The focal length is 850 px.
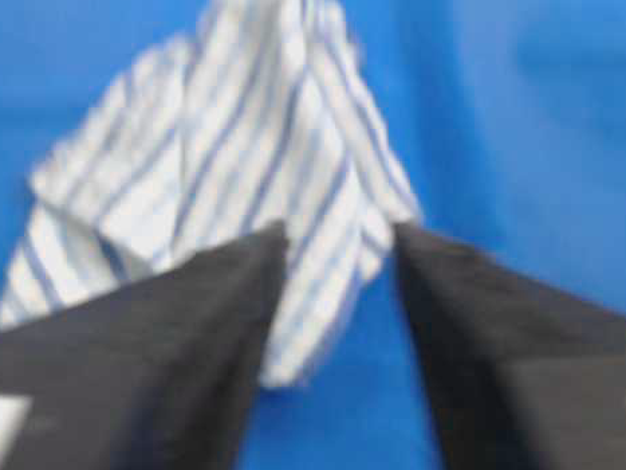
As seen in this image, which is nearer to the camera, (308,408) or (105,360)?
(105,360)

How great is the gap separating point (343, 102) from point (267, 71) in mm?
39

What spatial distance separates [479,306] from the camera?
109 millimetres

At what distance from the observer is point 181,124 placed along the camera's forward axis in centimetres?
39.0

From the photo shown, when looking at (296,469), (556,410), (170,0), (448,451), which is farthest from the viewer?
(170,0)

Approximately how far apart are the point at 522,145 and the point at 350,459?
0.18m

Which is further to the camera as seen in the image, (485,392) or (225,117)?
(225,117)

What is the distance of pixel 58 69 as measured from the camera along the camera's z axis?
0.43 meters

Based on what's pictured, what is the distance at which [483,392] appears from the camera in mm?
98

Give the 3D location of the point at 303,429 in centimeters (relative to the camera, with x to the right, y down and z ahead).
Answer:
(-0.4, 7.4, 32.7)

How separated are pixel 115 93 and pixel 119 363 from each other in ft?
1.09

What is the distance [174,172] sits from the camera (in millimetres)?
353

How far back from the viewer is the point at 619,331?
98 millimetres

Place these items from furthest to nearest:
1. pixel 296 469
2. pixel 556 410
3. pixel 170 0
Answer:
1. pixel 170 0
2. pixel 296 469
3. pixel 556 410

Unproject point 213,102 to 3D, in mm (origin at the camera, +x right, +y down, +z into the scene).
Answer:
(-47, -62, 399)

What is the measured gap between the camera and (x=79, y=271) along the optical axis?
338 mm

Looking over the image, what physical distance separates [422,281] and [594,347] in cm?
4.5

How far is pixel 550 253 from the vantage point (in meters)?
0.37

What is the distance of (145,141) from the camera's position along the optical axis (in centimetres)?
38.2

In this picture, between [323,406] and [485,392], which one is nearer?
[485,392]

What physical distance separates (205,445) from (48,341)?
0.03 m

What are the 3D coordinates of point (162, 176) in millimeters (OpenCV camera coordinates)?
(-62, -24, 351)
